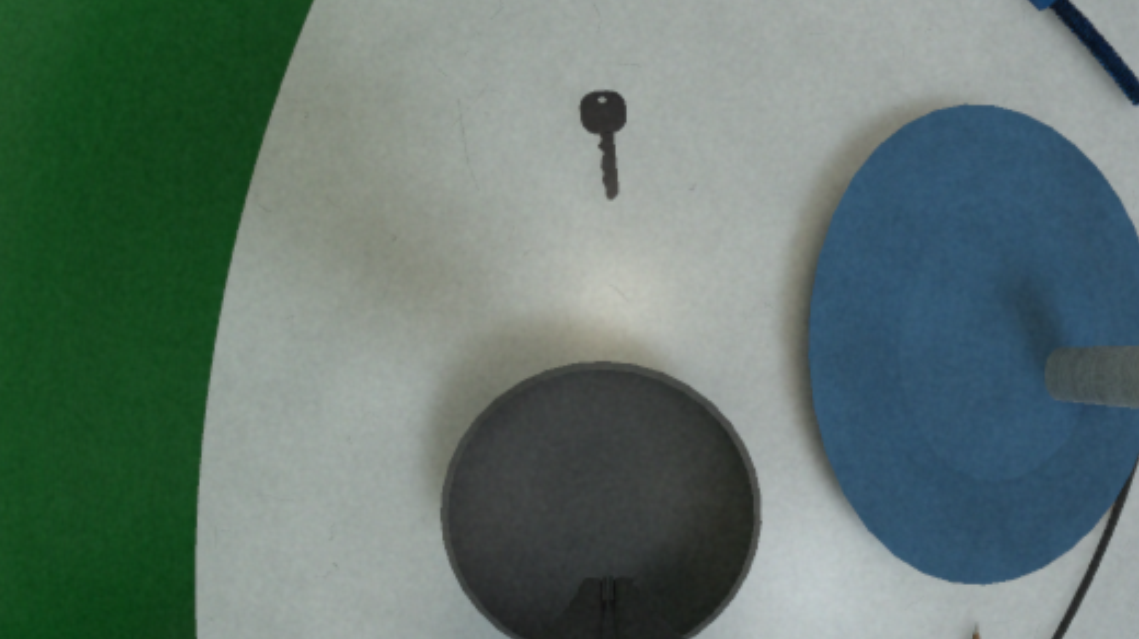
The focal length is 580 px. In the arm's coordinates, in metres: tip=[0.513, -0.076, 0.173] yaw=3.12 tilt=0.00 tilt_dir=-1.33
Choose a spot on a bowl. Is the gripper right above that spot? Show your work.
Bowl: pixel (601, 500)
Where the gripper would land: (606, 488)
Error right in the image: about -0.002 m
Error up in the image: about -0.005 m
Image right, in the arm's axes = (cos(yaw), sin(yaw)) = (cos(3.12), sin(3.12)) = (-1.000, 0.022)
Image up, in the arm's axes = (-sin(yaw), cos(yaw)) = (-0.022, -1.000)
Move = error right * image right + error up * image up = -0.002 * (-1.000, 0.022) + (-0.005) * (-0.022, -1.000) = (0.002, 0.005) m
Target = tip + move = (0.513, -0.076) + (0.002, 0.005) = (0.515, -0.071) m
Distance to move = sqrt(0.002^2 + 0.005^2) = 0.005 m
Lined up (within 0.02 m)? 0.005 < 0.02, so yes
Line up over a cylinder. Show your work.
Cylinder: pixel (1122, 375)
Where the gripper would land: (606, 488)
Error right in the image: about 0.228 m
Error up in the image: about 0.038 m
Image right, in the arm's axes = (cos(yaw), sin(yaw)) = (cos(3.12), sin(3.12)) = (-1.000, 0.022)
Image up, in the arm's axes = (-sin(yaw), cos(yaw)) = (-0.022, -1.000)
Move = error right * image right + error up * image up = 0.228 * (-1.000, 0.022) + 0.038 * (-0.022, -1.000) = (-0.229, -0.033) m
Target = tip + move = (0.513, -0.076) + (-0.229, -0.033) = (0.284, -0.109) m
Distance to move = sqrt((-0.229)^2 + (-0.033)^2) = 0.231 m
Lined up before moving (within 0.02 m)? 0.231 >= 0.02, so no
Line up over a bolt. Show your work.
Bolt: pixel (1085, 33)
Where the gripper would land: (606, 488)
Error right in the image: about 0.304 m
Error up in the image: about 0.239 m
Image right, in the arm's axes = (cos(yaw), sin(yaw)) = (cos(3.12), sin(3.12)) = (-1.000, 0.022)
Image up, in the arm's axes = (-sin(yaw), cos(yaw)) = (-0.022, -1.000)
Move = error right * image right + error up * image up = 0.304 * (-1.000, 0.022) + 0.239 * (-0.022, -1.000) = (-0.309, -0.232) m
Target = tip + move = (0.513, -0.076) + (-0.309, -0.232) = (0.204, -0.308) m
Distance to move = sqrt((-0.309)^2 + (-0.232)^2) = 0.386 m
Lined up before moving (within 0.02 m)? 0.386 >= 0.02, so no
